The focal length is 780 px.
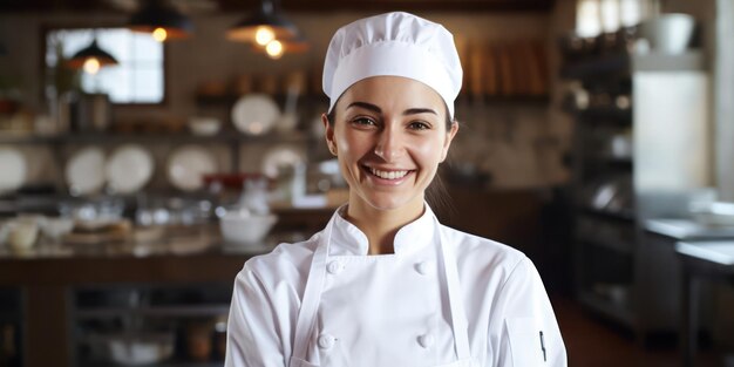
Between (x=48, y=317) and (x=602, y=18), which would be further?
(x=602, y=18)

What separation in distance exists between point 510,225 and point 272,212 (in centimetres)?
366

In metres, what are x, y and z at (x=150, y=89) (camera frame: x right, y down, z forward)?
(-2.22, -0.96, 8.00)

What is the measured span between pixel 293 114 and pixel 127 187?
1.77m

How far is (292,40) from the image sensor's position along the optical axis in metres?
5.09

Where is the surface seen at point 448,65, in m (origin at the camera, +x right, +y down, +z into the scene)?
(0.15, -0.21, 1.41)

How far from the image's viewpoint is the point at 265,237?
357 cm

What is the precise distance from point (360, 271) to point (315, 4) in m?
6.77

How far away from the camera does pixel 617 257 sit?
6.12m

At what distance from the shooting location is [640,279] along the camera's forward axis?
5.20m

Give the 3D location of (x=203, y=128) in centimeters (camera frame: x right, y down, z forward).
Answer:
(-153, -52, 728)

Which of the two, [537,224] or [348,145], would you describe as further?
[537,224]

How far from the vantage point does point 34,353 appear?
9.63 feet

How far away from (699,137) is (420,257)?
4463mm

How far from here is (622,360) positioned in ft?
15.7

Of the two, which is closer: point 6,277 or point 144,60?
point 6,277

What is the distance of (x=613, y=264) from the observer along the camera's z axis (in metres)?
6.20

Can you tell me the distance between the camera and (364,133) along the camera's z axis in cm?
133

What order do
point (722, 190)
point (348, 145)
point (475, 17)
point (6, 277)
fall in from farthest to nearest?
1. point (475, 17)
2. point (722, 190)
3. point (6, 277)
4. point (348, 145)

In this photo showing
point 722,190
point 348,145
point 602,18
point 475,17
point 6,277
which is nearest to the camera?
point 348,145

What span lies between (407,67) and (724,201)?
442 centimetres

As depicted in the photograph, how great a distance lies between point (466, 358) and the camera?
4.41 feet

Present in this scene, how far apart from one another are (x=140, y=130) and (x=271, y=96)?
1305mm
